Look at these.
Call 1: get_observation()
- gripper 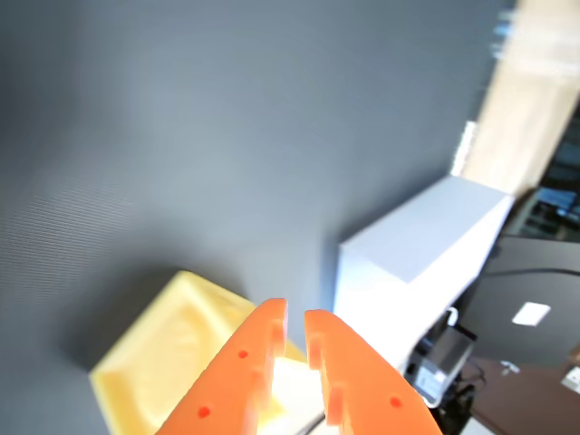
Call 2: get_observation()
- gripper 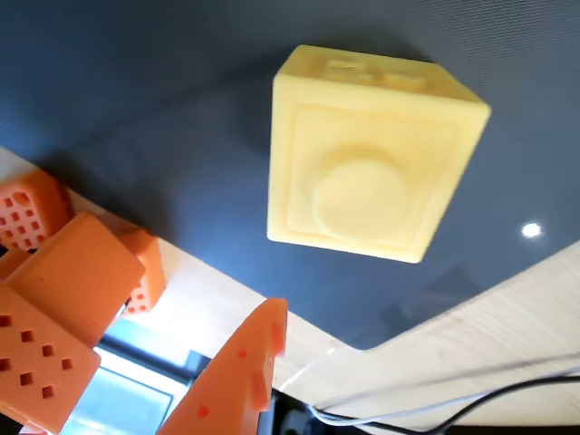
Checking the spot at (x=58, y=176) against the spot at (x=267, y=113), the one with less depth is the spot at (x=267, y=113).
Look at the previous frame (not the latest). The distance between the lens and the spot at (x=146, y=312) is 194 mm.
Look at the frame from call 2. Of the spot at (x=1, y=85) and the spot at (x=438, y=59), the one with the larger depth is the spot at (x=1, y=85).
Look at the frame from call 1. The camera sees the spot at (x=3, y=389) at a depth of 158 mm.
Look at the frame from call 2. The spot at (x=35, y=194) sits 161 mm from the camera.
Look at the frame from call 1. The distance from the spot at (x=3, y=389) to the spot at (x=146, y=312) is 77 mm.
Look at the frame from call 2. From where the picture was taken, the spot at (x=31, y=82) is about 135 mm away.
